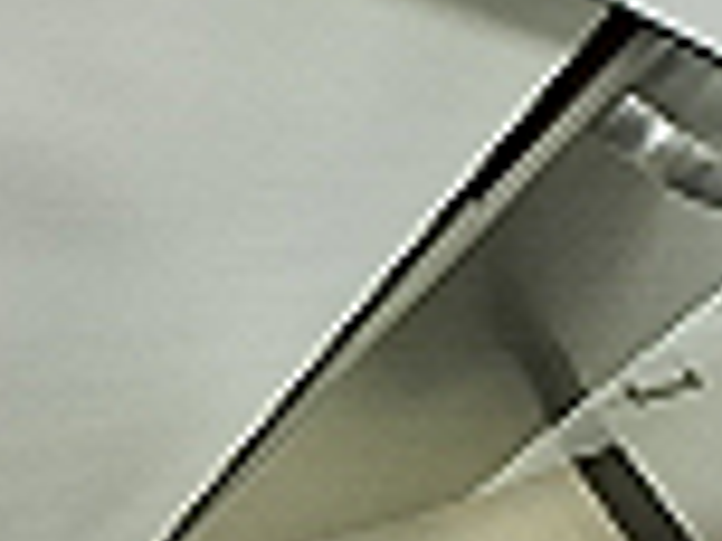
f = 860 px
Comparing how far the spot at (669,460) and the spot at (641,336) are from the camera, the nearer is the spot at (641,336).
The spot at (546,488) sits 1.594 metres from the camera.
Comparing how far the spot at (688,422) and the spot at (394,270) are from the camera, the nearer is the spot at (394,270).
From where the picture was taken, the spot at (536,128) is about 0.496 metres away.
From where the picture was taken, the spot at (593,137) is about 0.499 metres away.
